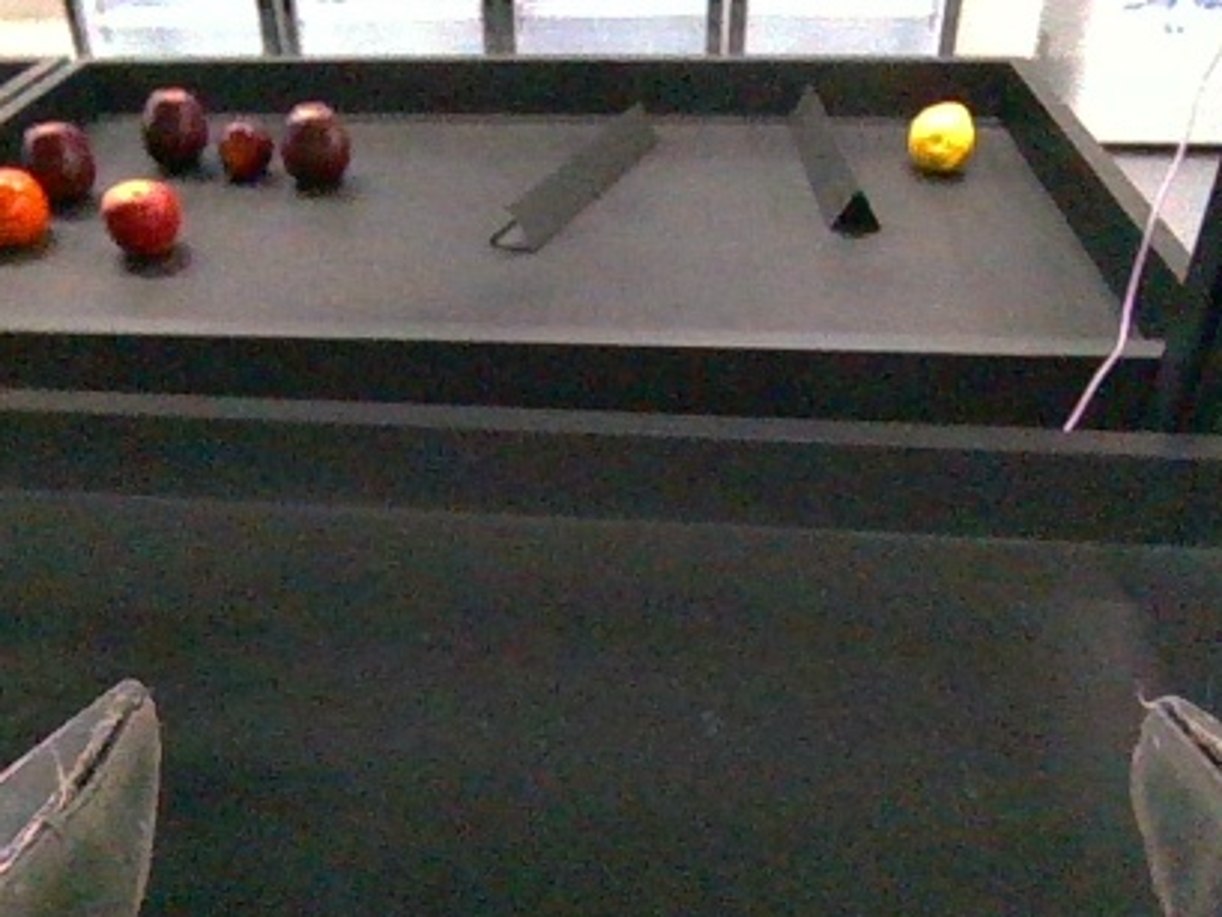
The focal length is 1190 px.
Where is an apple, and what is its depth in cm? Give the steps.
Pixel: (138, 207)
Edges: (103, 218), (180, 218)
Apparent span = 180 - 103 = 77 px
Real span: about 7.1 cm
Distance from the camera = focal length * real span / apparent span = 1190 * 7.1 / 77 = 109.7 cm
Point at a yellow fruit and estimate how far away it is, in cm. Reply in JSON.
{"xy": [942, 138], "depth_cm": 125.3}
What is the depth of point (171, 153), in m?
1.329
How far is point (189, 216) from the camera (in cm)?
121.5
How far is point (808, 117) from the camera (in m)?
1.358
